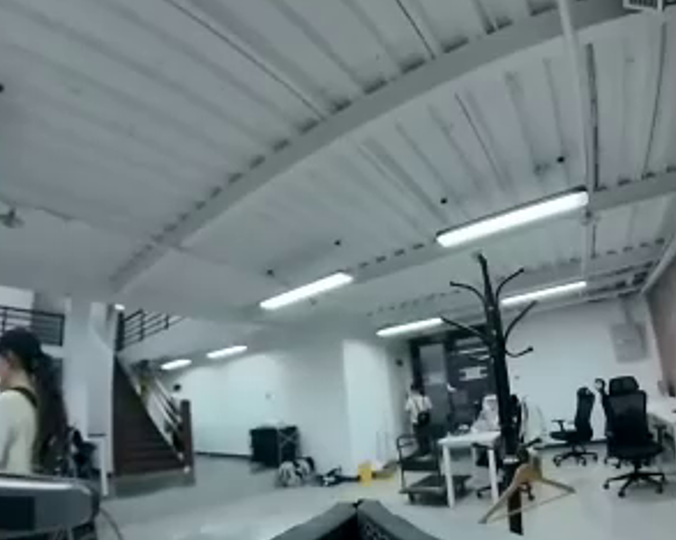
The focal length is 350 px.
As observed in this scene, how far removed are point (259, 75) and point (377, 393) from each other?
510.0 cm

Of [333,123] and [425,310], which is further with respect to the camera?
[425,310]

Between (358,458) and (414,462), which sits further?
(358,458)

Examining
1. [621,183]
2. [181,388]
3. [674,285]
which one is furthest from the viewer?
[181,388]

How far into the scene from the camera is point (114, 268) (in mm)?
3773

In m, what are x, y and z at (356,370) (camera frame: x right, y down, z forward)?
(0.304, 1.652, 5.562)

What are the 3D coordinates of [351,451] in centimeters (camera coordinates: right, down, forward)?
(20.3, 278.0, 487.7)

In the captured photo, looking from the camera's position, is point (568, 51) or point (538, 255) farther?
point (538, 255)

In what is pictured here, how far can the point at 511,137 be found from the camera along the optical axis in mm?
2298

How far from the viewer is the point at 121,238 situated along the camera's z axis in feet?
10.480

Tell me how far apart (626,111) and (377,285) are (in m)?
3.667

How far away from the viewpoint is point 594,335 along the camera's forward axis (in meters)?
4.993

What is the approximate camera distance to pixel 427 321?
540.6 centimetres

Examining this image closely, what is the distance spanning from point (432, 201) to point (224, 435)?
551.2cm

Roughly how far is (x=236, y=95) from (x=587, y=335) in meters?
6.086

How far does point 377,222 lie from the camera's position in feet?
10.962

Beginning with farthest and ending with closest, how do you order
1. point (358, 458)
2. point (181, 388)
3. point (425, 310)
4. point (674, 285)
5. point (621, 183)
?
point (181, 388) → point (425, 310) → point (358, 458) → point (674, 285) → point (621, 183)

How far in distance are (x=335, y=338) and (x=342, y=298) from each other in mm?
666

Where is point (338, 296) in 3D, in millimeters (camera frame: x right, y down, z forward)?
(0, 397, 5269)

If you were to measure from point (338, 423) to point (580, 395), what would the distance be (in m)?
3.845

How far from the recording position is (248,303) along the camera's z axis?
5247mm

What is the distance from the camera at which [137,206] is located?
9.093 feet

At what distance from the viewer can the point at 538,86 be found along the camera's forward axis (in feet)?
6.130
